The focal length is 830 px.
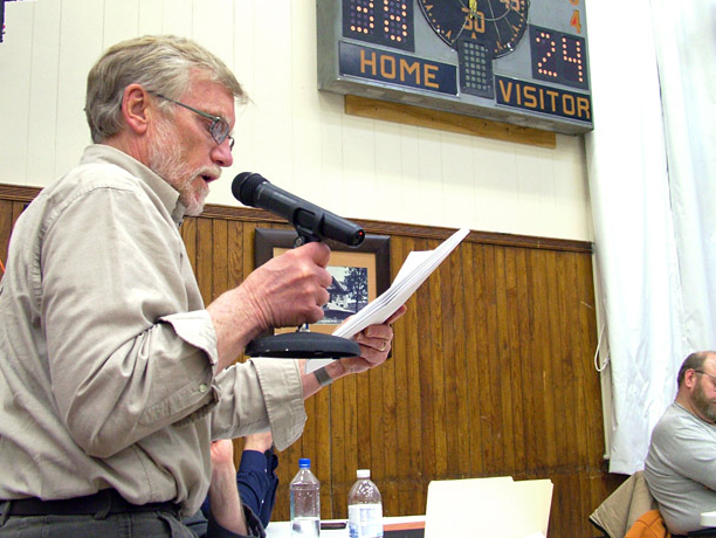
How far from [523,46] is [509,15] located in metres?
0.17

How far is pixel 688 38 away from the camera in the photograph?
490 centimetres

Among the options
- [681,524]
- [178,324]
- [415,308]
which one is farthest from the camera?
[415,308]

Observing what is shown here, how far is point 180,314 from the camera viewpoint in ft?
3.49

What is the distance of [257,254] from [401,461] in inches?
45.1

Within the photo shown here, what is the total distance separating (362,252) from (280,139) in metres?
0.62

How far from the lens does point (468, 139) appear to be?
421 centimetres

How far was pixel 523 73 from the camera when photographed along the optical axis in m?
4.24

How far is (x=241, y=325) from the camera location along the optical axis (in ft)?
3.62

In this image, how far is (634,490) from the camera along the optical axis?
3.50m

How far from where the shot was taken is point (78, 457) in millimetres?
1038

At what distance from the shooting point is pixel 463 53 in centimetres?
407

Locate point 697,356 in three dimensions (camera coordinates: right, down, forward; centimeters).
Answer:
(151, 39, 370)

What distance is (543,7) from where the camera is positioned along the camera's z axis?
439 cm

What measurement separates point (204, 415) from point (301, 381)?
0.45m

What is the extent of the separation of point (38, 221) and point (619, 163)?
386 centimetres

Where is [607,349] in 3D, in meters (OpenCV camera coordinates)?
(1.32, 0.42, 4.42)

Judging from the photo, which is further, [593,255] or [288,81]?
[593,255]

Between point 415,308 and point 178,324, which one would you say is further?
point 415,308

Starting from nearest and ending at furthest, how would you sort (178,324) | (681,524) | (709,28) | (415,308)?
(178,324)
(681,524)
(415,308)
(709,28)

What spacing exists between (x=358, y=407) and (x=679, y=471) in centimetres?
134

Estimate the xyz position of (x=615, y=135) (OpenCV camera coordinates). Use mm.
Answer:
(1401, -728, 4492)

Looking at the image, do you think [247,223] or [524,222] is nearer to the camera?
[247,223]
